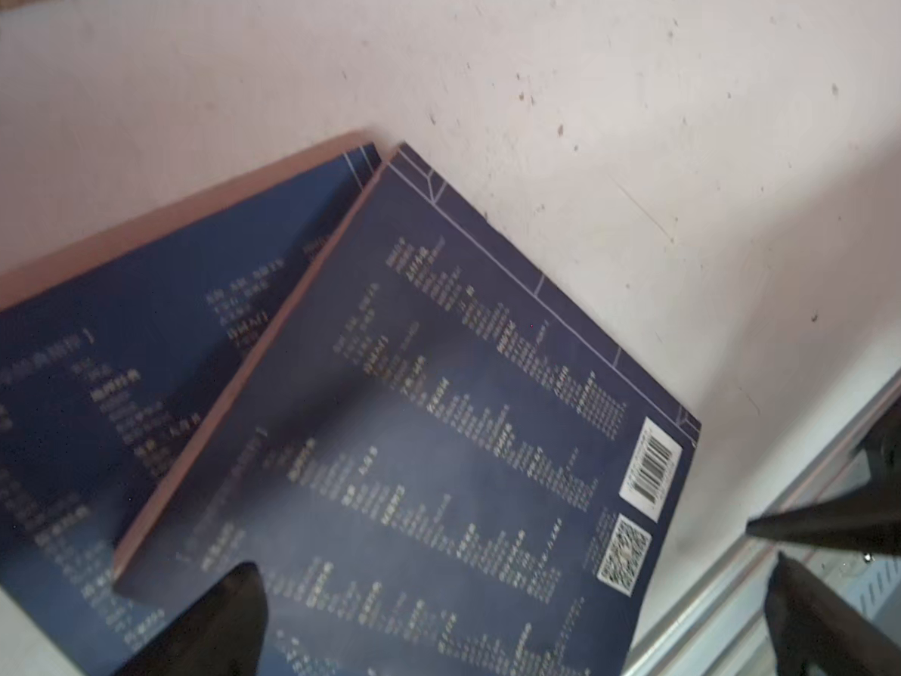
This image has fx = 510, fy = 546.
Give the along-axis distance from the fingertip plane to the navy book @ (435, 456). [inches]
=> 2.6 inches
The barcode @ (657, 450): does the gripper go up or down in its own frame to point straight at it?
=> Down
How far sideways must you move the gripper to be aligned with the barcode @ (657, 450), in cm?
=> Right: 6.5 centimeters
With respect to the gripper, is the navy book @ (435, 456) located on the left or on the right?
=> Left
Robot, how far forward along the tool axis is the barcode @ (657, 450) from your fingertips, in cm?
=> 11.2 centimeters
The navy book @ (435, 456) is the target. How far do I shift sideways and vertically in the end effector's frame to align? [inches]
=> Left: 1.0 inches and down: 1.2 inches
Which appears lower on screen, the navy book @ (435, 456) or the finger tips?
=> The finger tips
